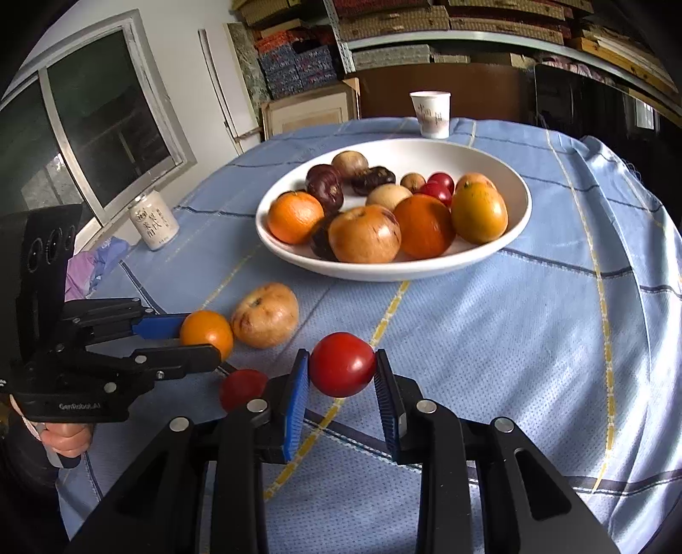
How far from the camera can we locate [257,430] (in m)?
0.070

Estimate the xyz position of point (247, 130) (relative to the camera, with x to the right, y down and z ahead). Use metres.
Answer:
(-0.597, -0.996, 1.335)

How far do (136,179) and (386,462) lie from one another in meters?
1.528

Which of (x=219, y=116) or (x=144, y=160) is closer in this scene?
(x=144, y=160)

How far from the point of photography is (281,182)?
27.4 cm

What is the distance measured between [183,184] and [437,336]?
147.5 cm

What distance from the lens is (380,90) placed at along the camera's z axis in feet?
3.295

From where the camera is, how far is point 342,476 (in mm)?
107

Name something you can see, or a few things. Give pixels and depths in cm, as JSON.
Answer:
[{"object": "white can", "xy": [154, 220], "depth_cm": 31.3}, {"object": "paper cup", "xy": [432, 114], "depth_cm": 35.7}, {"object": "white bowl", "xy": [518, 213], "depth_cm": 16.3}, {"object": "red tomato", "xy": [342, 365], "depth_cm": 10.6}, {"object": "blue checked tablecloth", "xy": [533, 333], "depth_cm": 13.1}]

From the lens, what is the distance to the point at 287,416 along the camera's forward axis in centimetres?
7.5

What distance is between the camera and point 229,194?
0.404 m

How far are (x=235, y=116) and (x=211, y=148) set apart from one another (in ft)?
0.840

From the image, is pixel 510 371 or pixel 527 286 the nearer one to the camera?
pixel 510 371

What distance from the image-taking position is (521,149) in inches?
12.29

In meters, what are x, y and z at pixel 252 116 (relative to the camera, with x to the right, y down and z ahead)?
(-0.569, -1.097, 1.323)

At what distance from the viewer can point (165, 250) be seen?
1.092 ft

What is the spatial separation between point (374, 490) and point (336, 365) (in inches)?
2.66

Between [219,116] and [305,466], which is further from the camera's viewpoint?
[219,116]
